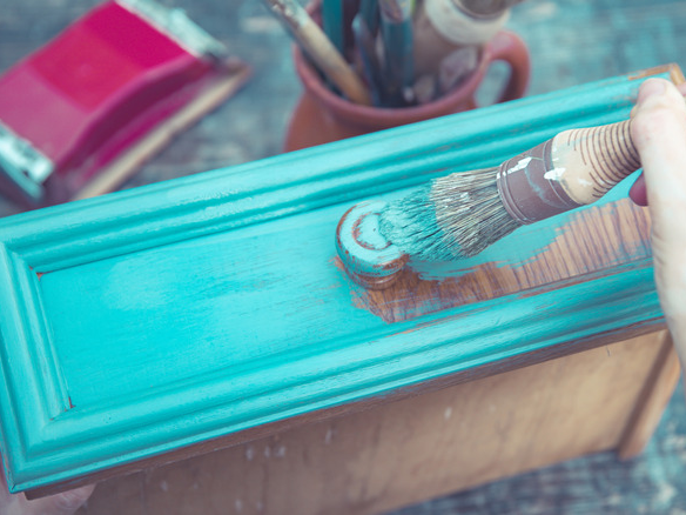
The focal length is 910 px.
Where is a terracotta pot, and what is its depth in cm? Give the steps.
Location: (362, 120)
Endpoints: (289, 122), (529, 68)
Size in pixels = √((529 - 289)² + (122 - 68)²) = 246 px
Physical size ≈ 12.0 cm
Distance from the camera = focal length × physical size / size in pixels = 910 × 12.0 / 246 = 44.4 cm
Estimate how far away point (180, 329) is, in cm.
36.0
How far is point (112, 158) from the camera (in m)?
0.590
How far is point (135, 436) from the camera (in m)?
0.345
